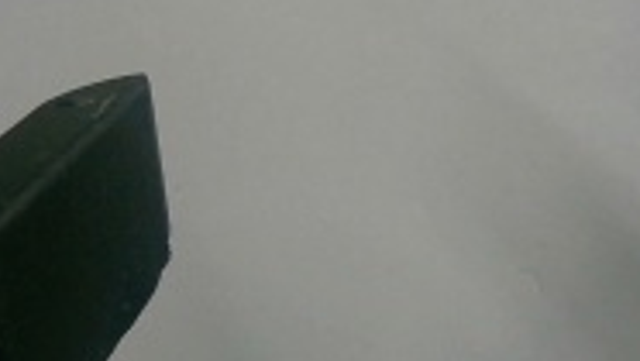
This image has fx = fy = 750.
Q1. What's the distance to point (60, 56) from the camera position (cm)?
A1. 23.9 centimetres

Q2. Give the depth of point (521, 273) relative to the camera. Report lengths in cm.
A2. 15.0 centimetres

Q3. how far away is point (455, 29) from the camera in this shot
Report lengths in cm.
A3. 18.2 centimetres

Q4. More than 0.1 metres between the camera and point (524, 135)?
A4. yes

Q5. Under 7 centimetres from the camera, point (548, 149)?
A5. no

